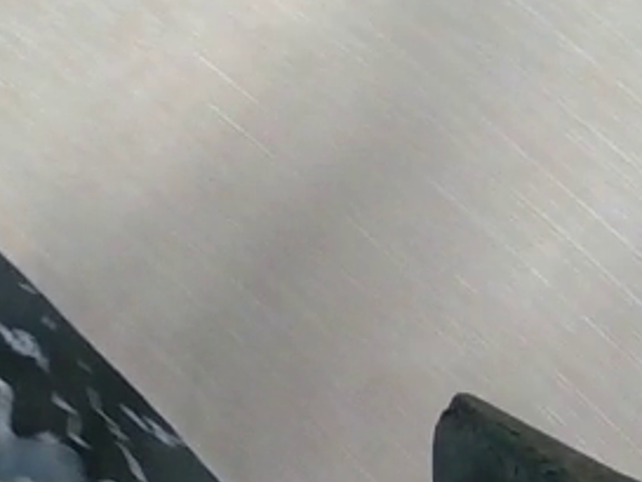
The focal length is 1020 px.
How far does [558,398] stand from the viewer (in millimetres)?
214

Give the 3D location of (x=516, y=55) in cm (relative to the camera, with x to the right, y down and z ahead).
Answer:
(3.5, -3.4, 19.8)

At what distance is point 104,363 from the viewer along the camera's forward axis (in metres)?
0.229

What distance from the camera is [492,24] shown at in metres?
0.197

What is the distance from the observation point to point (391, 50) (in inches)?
7.92

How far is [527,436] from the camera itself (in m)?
0.124

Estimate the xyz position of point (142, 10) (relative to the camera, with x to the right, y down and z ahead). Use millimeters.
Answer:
(-37, -47, 206)

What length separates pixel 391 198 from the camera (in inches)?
8.22

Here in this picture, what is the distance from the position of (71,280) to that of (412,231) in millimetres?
76

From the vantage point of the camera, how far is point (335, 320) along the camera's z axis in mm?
217

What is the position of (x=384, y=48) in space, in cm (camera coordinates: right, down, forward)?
(1.1, -3.7, 20.1)

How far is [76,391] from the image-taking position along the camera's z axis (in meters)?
0.232

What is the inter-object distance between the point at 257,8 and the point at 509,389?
3.63 inches

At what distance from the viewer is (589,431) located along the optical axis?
21.5 cm

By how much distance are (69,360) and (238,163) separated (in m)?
0.063

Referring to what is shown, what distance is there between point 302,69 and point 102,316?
0.234 ft

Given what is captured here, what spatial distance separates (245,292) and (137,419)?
0.042 metres
